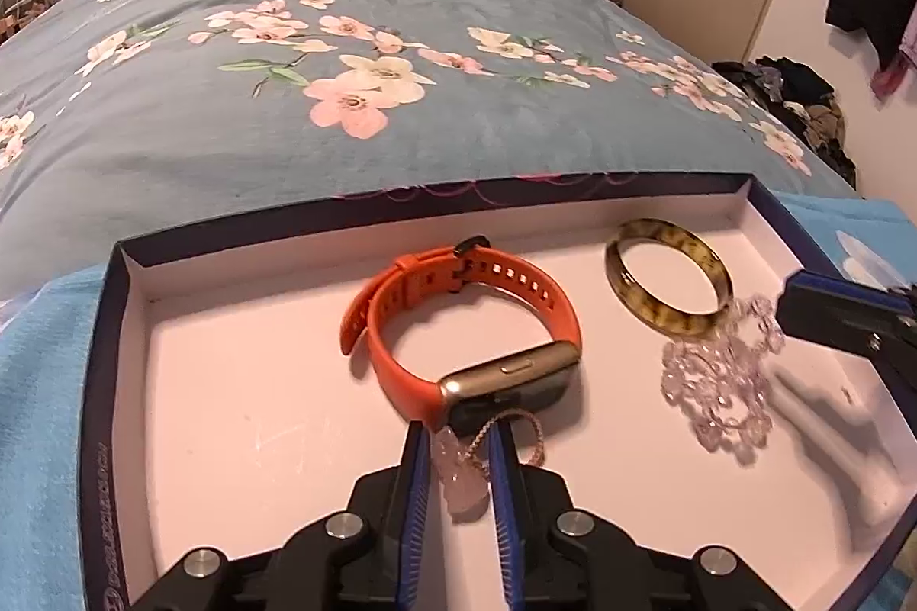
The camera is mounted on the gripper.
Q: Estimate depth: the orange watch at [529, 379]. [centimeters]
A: Its depth is about 12.3 centimeters.
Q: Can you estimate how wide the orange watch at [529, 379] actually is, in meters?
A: That'd be about 0.065 meters.
